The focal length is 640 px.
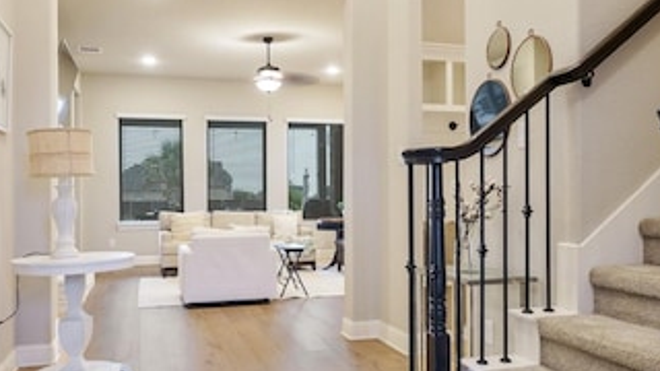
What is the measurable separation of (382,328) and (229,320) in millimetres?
1486

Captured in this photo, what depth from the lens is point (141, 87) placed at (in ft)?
32.7

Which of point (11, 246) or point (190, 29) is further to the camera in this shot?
point (190, 29)

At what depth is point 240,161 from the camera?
10.4 meters

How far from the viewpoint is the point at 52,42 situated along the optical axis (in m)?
4.10

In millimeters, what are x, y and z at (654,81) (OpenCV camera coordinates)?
(1358, -434, 2670)

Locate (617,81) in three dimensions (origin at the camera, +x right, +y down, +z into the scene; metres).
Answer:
(1.18, -0.43, 2.62)

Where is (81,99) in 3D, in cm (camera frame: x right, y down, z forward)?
(-371, -128, 965)

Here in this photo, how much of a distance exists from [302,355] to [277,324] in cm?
107

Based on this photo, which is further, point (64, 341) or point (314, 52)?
point (314, 52)

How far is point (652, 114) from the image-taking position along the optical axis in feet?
8.77

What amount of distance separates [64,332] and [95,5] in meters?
3.94

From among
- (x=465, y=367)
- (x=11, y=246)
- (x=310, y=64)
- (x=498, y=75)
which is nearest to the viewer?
(x=465, y=367)

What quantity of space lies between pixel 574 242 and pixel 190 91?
841 cm

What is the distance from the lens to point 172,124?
33.3ft

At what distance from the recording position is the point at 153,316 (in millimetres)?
5611

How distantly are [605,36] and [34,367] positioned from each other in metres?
3.65

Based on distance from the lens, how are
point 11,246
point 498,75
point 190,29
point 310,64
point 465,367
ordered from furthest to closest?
point 310,64 > point 190,29 > point 11,246 > point 498,75 > point 465,367

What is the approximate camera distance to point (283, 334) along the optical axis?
4.76 m

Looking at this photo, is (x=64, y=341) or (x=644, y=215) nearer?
(x=644, y=215)

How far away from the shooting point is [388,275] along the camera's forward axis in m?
4.50

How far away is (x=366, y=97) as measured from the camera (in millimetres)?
4569

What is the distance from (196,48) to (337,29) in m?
2.01
